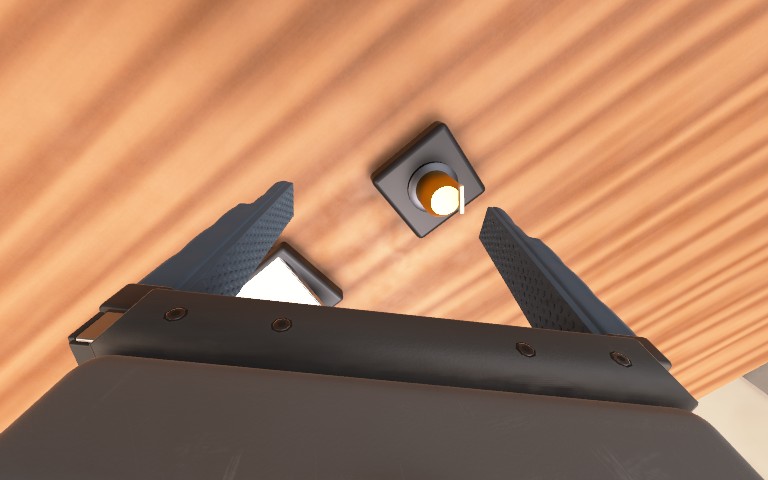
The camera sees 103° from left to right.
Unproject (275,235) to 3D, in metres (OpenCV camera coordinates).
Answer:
(-0.062, -0.003, 0.174)

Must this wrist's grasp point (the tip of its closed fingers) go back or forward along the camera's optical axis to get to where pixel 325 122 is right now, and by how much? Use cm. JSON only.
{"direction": "forward", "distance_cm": 8.2}

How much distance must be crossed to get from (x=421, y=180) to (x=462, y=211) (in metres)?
0.050

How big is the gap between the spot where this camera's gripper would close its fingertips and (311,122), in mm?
141

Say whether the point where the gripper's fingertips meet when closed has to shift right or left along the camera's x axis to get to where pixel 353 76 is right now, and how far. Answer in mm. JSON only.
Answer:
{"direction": "left", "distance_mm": 31}

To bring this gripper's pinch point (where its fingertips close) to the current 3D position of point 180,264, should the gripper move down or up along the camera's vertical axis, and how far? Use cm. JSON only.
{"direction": "down", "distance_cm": 2.8}

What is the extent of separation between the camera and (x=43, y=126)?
0.838 ft

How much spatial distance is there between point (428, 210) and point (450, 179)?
1.33 inches

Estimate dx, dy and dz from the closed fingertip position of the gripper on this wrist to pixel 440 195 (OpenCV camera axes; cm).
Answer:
(4.6, -2.0, 6.5)

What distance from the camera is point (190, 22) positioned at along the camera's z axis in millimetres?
240

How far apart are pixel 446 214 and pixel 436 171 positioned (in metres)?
0.044

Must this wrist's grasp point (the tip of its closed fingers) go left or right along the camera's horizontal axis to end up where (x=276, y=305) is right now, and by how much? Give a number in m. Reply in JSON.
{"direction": "left", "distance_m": 0.031}

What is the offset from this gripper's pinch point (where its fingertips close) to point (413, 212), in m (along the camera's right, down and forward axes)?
(0.027, -0.009, 0.113)

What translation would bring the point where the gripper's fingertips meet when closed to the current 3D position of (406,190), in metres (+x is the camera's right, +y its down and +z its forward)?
(0.019, -0.030, 0.100)

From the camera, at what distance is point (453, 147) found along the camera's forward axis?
29.5cm

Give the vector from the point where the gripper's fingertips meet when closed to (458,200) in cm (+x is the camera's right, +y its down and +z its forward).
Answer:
(6.3, -1.6, 6.7)

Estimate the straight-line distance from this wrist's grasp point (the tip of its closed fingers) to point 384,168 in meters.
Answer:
0.105

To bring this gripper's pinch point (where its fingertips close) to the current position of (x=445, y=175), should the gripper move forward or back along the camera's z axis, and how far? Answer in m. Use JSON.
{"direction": "forward", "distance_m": 0.073}

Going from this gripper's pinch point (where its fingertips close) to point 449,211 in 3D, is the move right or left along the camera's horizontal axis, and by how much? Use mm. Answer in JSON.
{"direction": "right", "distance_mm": 56}

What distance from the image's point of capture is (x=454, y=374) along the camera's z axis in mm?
65
